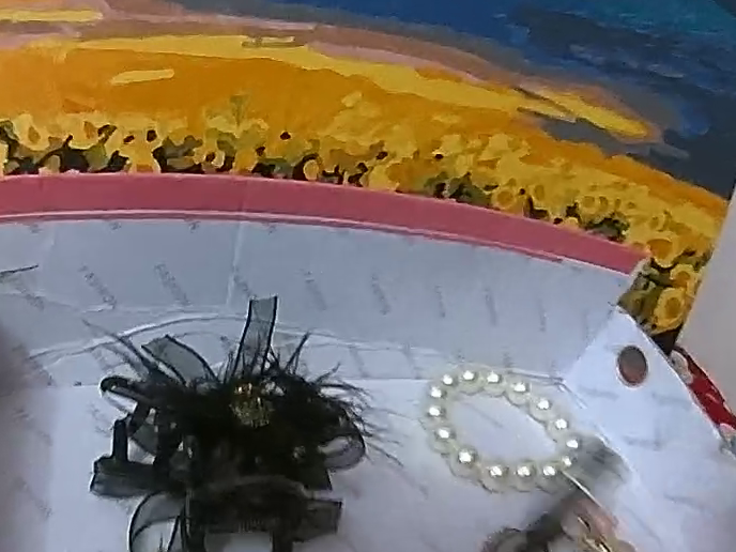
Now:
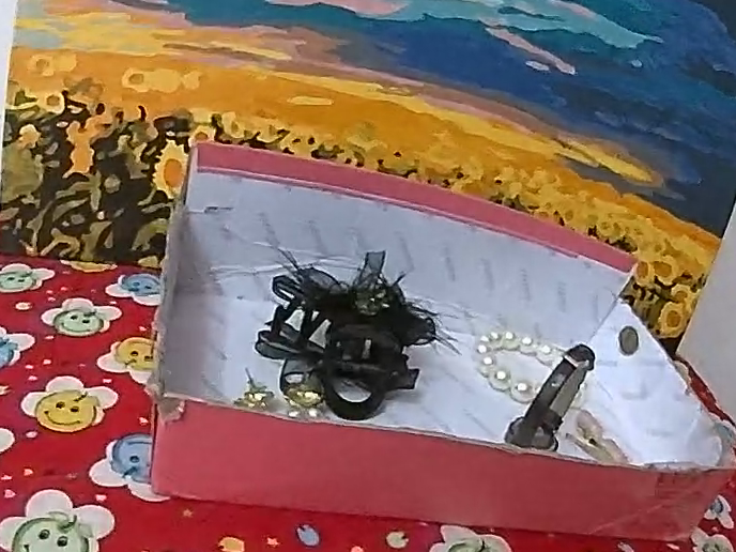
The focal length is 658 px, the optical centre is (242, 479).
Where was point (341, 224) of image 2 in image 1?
[208, 262]
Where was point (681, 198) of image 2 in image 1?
[684, 155]
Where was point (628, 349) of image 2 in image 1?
[632, 377]
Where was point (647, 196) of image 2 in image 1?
[642, 156]
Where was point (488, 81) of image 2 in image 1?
[413, 13]
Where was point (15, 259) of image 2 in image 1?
out of view
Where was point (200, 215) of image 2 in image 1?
out of view
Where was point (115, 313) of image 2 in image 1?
out of view
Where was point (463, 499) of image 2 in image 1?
out of view
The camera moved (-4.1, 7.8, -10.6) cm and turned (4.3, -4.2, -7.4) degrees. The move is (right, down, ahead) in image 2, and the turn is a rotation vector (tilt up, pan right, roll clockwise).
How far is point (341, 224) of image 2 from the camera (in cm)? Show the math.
Same point in image 1: (208, 262)
Lens distortion: too large to triangulate
Depth: about 33.6 cm
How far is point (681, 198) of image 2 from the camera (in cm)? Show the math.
Same point in image 1: (684, 155)
Lens distortion: too large to triangulate
Depth: about 35.0 cm
